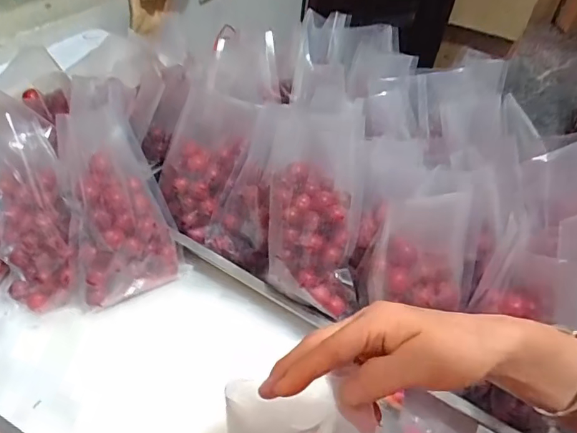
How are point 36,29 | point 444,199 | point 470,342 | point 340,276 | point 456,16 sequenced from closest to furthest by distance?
point 470,342
point 444,199
point 340,276
point 36,29
point 456,16

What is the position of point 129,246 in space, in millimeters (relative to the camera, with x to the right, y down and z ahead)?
(-169, 32, 493)

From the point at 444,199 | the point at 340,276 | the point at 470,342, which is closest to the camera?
the point at 470,342

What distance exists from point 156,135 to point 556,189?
51.0 centimetres

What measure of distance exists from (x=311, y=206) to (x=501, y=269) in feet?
0.614

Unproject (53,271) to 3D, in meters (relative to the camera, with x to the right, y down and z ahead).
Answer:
(-0.260, 0.060, 0.508)

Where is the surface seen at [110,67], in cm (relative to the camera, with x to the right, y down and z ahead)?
(-24.3, -20.3, 62.9)

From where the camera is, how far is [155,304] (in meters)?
0.542

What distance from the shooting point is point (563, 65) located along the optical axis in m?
2.460

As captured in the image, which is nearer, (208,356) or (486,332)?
(486,332)

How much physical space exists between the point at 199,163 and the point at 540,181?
1.257 ft

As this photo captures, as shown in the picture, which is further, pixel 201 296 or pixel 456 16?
pixel 456 16

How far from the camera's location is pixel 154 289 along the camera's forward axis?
1.784 feet

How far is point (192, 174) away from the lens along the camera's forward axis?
21.88 inches

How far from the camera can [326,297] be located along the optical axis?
0.491 meters

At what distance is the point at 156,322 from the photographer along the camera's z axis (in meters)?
0.539

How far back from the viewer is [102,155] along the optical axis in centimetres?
52.5

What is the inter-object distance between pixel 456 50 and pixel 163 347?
1.822 m

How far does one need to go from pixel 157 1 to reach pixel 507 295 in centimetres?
108.3

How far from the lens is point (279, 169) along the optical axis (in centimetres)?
49.4

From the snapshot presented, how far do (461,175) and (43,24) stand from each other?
98.2 centimetres

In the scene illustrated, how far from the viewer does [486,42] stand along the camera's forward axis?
2059 mm

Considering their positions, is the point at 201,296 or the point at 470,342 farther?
the point at 201,296
